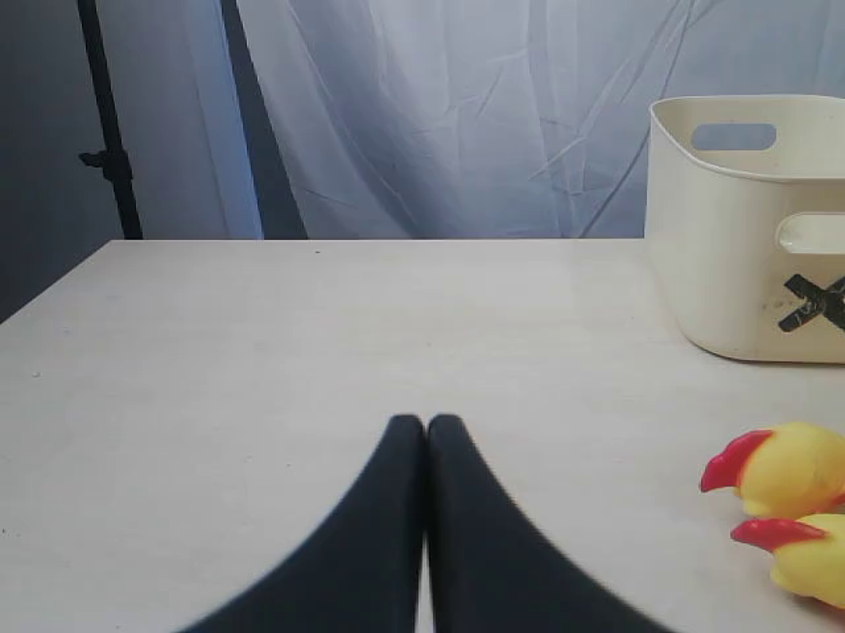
Relative to the gripper, the small chicken @ (784, 468) is on the right.
Measured along the approach axis, the fingertips are short of the small chicken @ (784, 468) by 17 centimeters.
In the wrist camera frame, the gripper points at the small chicken @ (784, 468) by going down.
